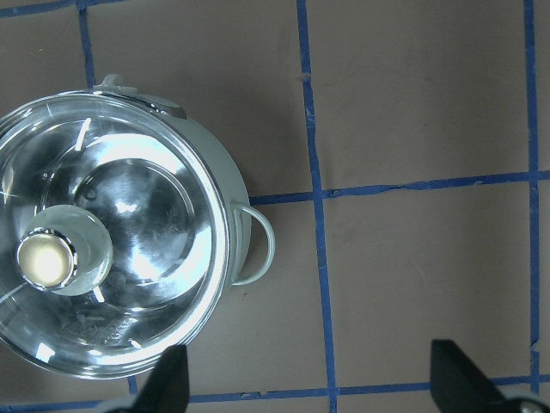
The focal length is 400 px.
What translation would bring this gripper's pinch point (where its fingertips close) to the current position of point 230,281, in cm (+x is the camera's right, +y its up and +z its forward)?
(-5.5, -0.9, 19.2)

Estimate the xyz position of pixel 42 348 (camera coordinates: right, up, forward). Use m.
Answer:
(-0.208, -0.127, 0.346)

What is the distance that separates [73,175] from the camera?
1.317ft

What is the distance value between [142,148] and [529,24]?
16.42 inches

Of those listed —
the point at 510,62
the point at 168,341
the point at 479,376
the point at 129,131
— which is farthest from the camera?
the point at 510,62

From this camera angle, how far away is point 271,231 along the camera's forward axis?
0.350 m

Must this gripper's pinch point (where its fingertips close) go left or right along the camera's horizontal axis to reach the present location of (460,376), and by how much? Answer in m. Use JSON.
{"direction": "right", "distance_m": 0.044}

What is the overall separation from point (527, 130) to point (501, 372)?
0.911 feet

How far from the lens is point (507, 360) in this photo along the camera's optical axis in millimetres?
457

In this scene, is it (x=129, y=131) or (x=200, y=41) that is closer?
(x=129, y=131)

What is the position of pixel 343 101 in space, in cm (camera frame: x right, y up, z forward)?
(6.9, 11.1, 43.2)

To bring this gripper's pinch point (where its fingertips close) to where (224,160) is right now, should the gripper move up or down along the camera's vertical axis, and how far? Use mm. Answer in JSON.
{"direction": "up", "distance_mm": 103}

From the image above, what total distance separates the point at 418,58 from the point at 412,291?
257 mm

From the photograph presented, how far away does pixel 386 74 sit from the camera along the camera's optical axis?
16.78 inches

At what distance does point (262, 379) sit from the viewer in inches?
18.78

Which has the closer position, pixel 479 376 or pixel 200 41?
pixel 479 376

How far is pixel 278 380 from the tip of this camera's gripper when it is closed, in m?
0.351

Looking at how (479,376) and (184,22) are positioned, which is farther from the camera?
(184,22)

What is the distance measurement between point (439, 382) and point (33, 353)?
1.138ft

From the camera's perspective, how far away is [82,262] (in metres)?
0.276

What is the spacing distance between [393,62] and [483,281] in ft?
0.864

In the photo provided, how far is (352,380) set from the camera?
47.0 centimetres

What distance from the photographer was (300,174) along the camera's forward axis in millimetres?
444

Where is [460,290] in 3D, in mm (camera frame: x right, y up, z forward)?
(204, -98, 450)

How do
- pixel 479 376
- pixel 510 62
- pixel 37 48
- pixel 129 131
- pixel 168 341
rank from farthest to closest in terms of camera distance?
pixel 37 48
pixel 510 62
pixel 129 131
pixel 168 341
pixel 479 376

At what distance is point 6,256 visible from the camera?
36.1 centimetres

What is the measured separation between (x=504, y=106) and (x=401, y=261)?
0.200 meters
